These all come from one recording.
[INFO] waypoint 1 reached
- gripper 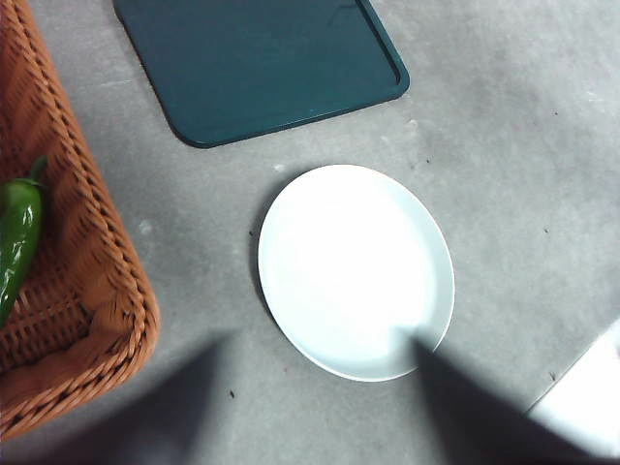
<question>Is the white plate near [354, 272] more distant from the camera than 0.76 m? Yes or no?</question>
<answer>No.</answer>
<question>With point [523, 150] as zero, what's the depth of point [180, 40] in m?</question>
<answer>About -0.146 m.</answer>
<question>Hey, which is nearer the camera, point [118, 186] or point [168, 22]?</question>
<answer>Point [118, 186].</answer>
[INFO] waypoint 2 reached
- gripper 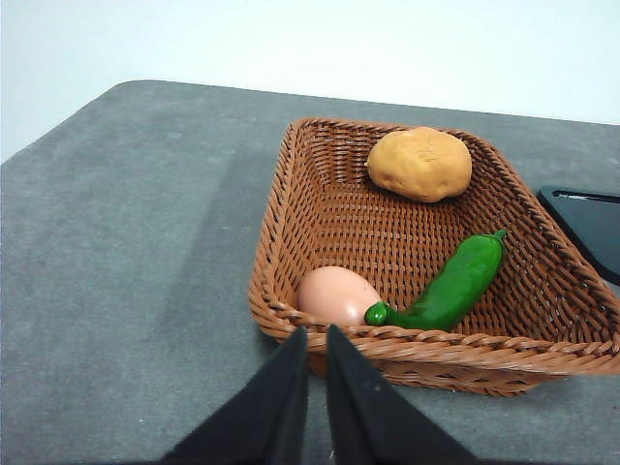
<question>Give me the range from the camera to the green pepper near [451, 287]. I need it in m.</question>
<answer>About 0.277 m.</answer>
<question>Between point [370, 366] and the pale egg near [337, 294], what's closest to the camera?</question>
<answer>Point [370, 366].</answer>
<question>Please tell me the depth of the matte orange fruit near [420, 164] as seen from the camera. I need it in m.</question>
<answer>About 0.378 m.</answer>
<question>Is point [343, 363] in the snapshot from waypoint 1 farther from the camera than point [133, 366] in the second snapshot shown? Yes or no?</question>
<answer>Yes.</answer>
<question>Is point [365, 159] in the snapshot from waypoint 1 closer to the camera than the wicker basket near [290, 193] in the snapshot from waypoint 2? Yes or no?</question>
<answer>No.</answer>
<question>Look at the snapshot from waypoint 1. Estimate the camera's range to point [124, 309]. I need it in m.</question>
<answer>About 0.254 m.</answer>
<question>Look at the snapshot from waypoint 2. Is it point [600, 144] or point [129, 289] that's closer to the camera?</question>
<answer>Point [129, 289].</answer>
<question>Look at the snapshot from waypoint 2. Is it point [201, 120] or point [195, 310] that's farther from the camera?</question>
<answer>Point [201, 120].</answer>
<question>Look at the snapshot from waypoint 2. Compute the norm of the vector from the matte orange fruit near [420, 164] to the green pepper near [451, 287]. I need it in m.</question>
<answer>About 0.138 m.</answer>
